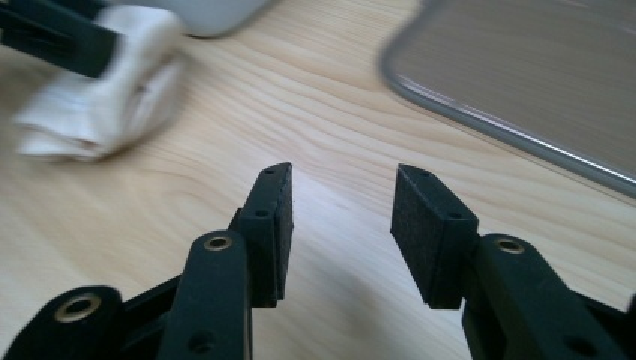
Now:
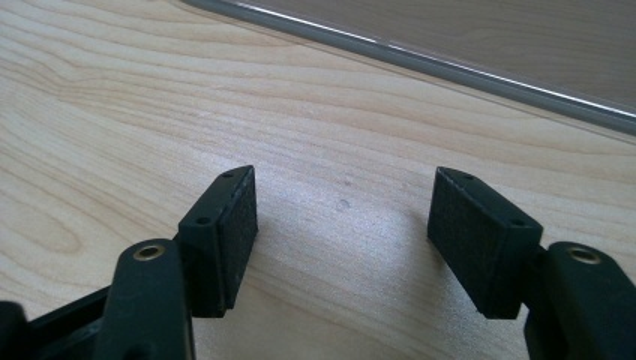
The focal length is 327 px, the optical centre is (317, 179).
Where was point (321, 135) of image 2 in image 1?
[560, 257]
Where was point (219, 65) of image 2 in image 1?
[447, 166]
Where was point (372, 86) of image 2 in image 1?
[599, 212]
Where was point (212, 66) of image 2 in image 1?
[440, 166]
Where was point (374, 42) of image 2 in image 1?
[593, 166]
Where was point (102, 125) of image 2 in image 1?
[354, 210]
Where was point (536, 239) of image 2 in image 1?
on the gripper
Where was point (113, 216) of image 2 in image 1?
[382, 305]
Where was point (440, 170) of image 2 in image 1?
on the gripper
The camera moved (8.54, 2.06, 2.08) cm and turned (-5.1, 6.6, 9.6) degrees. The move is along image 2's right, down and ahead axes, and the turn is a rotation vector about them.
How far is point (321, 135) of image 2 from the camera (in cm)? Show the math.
In image 1: (560, 257)
Lens distortion: small
With the camera's turn undone = (560, 257) rotated by (5.1, -6.6, -9.6) degrees = (510, 187)
Shift in x = 510 - 321 = 189 px
Pixels from centre = 510 - 317 = 193 px
Depth = (focal length * move right - pixels from centre * move ahead) / shift = (327 * 8.54 - 193 * 2.08) / 189 = (2792.58 - 401.44) / 189 = 2391.14 / 189 = 12.7 cm
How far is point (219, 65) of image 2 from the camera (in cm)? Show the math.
In image 1: (447, 166)
Lens distortion: small
With the camera's turn undone = (447, 166) rotated by (5.1, -6.6, -9.6) degrees = (400, 120)
Shift in x = 400 - 219 = 181 px
Pixels from centre = 400 - 317 = 83 px
Depth = (focal length * move right - pixels from centre * move ahead) / shift = (327 * 8.54 - 83 * 2.08) / 181 = (2792.58 - 172.64) / 181 = 2619.94 / 181 = 14.5 cm
